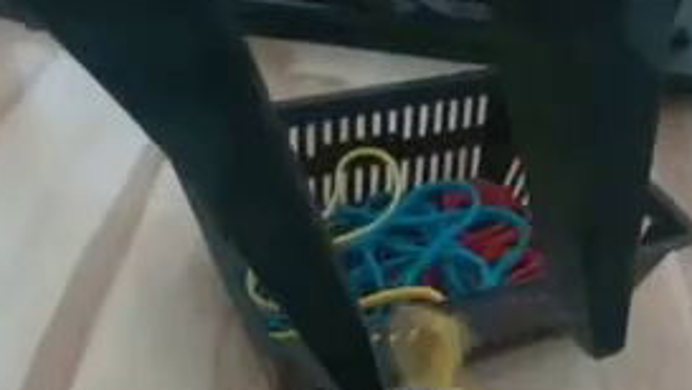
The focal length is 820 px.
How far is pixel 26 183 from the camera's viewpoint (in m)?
0.34

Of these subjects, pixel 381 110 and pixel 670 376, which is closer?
pixel 670 376

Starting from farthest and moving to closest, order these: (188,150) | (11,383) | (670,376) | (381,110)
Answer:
1. (381,110)
2. (670,376)
3. (11,383)
4. (188,150)

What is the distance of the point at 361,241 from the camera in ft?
0.98

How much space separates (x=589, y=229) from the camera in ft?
0.33

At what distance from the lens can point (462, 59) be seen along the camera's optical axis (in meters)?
0.45

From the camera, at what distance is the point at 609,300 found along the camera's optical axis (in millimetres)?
103

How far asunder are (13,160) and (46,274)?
0.237 ft

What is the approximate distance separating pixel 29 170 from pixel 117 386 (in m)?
0.12

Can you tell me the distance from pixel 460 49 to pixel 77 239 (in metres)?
0.23

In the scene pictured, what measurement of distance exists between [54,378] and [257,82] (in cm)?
20.5

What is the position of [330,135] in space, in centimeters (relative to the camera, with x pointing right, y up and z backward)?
(-0.6, 2.2, -32.0)

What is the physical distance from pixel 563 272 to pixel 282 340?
0.14 meters

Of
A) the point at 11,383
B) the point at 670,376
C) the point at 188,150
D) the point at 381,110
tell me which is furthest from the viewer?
the point at 381,110

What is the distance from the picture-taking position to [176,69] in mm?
91

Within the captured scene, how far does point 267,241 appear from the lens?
9.8 cm

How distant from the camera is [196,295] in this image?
11.83 inches

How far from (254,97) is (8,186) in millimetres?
277

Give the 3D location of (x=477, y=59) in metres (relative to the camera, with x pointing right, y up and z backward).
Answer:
(0.070, 0.071, -0.447)

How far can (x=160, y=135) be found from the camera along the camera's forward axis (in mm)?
93

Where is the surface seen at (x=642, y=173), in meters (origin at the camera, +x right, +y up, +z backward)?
(0.036, 0.002, -0.100)

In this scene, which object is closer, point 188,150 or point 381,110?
point 188,150
